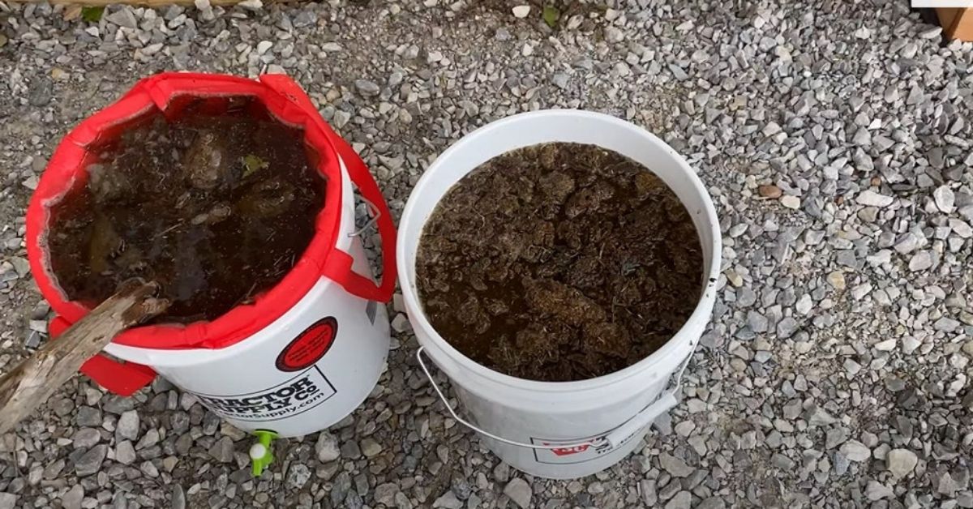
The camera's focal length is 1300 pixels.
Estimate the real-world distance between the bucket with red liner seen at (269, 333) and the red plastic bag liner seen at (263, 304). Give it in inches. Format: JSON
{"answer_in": 2.0}
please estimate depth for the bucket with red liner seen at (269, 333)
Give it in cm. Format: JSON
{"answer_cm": 123.2}
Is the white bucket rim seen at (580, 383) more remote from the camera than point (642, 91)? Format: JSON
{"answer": false}
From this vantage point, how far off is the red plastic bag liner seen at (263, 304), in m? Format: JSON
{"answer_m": 1.189}
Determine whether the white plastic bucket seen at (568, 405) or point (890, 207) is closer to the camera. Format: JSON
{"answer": "white plastic bucket seen at (568, 405)"}
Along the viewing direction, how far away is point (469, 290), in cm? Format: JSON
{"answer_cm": 128.4}
